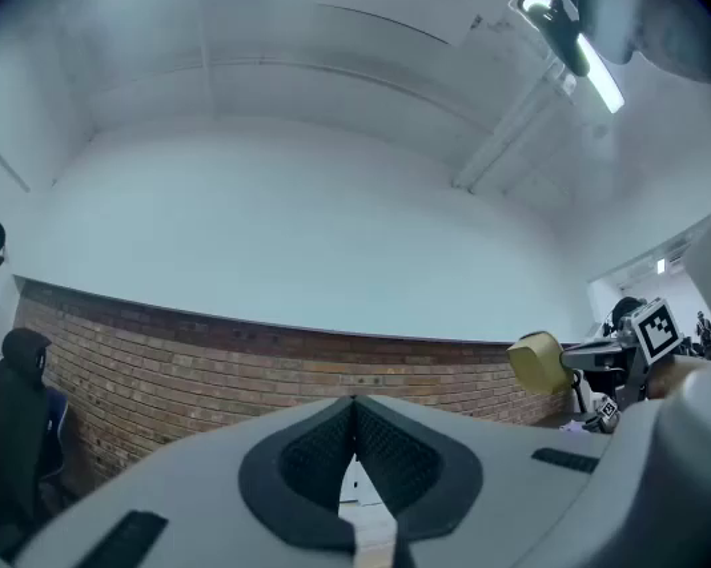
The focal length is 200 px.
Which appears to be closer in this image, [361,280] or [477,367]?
[361,280]

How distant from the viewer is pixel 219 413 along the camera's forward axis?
70.7cm

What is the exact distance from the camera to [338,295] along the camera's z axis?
95.1 centimetres

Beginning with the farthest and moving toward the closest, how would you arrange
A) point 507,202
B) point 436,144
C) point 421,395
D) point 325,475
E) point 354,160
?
1. point 507,202
2. point 436,144
3. point 354,160
4. point 421,395
5. point 325,475

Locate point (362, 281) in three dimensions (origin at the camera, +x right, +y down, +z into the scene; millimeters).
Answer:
(37, -14, 1020)

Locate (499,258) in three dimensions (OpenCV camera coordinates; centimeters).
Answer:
(120.7, -23.0, 150.5)

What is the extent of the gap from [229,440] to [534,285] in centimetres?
233.3

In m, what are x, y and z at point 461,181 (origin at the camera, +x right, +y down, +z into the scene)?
(0.983, -0.967, 1.690)

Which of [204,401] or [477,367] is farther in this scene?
[477,367]

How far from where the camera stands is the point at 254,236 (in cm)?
93.0

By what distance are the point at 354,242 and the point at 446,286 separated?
0.62 meters

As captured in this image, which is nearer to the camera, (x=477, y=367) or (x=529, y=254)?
(x=477, y=367)

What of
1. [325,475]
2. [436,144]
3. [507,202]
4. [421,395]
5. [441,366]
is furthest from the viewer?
[507,202]

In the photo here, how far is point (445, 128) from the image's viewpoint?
1494 millimetres

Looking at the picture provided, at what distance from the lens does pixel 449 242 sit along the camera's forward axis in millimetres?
1346

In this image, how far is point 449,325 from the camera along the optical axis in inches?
43.13

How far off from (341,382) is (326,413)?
3.138 ft

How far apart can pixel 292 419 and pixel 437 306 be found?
1155 mm

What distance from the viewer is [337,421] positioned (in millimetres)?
84

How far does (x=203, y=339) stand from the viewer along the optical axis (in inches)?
31.80

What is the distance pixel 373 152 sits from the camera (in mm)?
1478

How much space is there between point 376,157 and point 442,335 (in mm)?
1373

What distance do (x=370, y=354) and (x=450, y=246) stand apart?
0.91m
